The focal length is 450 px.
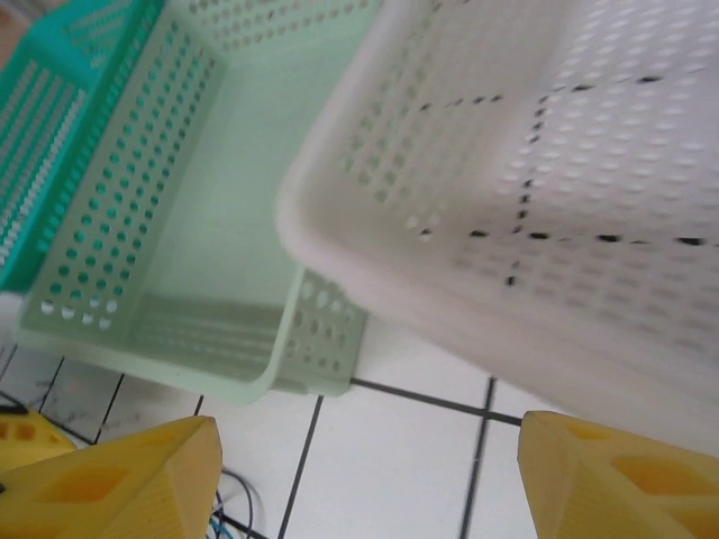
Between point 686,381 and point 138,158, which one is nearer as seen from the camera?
point 686,381

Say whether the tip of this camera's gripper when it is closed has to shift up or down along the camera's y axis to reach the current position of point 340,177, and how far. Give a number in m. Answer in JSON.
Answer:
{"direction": "up", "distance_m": 0.079}

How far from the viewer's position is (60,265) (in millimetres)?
341

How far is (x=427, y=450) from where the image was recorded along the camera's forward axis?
0.23 metres

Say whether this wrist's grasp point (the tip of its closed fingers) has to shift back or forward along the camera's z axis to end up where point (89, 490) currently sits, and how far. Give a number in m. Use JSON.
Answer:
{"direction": "back", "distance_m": 0.021}

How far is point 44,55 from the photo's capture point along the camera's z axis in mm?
535

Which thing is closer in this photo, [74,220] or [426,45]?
[426,45]

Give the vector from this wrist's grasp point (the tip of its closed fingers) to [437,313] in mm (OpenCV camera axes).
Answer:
(23, -22, 50)

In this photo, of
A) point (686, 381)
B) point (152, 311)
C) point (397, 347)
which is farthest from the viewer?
point (152, 311)

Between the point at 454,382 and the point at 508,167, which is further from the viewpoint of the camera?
the point at 508,167

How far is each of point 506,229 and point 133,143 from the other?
325mm

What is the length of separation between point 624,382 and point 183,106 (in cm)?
43.9

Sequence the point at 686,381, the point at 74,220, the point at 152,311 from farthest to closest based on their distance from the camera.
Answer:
the point at 152,311 → the point at 74,220 → the point at 686,381

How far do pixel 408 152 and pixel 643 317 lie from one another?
13.8 centimetres

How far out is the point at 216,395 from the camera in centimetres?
20.5

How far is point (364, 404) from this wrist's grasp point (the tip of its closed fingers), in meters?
0.17

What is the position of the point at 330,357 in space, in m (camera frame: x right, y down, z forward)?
(-0.015, 0.046, 0.243)

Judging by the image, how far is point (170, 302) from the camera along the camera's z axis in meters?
0.37

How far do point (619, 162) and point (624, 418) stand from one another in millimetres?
173

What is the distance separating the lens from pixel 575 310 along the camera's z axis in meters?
0.22

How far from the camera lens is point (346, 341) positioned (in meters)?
0.26

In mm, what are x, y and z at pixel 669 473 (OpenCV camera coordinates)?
(49, 31, 69)

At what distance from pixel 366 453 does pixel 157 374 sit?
12.0 cm

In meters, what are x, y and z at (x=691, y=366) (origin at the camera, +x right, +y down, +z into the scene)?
(0.143, 0.040, 0.189)

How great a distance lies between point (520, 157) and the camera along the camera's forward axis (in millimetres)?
265

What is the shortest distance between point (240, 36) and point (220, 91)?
0.06m

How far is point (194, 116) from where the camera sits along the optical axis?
43.9 centimetres
